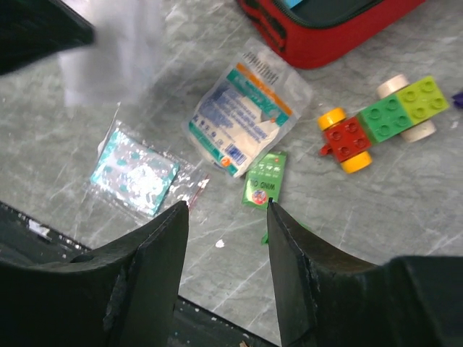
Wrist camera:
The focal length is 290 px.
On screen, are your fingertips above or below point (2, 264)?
above
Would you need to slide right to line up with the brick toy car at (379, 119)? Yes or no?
yes
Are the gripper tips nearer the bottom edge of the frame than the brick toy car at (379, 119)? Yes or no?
yes
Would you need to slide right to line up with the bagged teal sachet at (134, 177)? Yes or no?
no
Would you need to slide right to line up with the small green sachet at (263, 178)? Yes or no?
yes
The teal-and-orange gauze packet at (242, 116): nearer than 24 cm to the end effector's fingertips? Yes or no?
yes
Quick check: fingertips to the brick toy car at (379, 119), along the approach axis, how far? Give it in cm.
10.7
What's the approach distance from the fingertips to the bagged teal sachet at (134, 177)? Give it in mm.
118
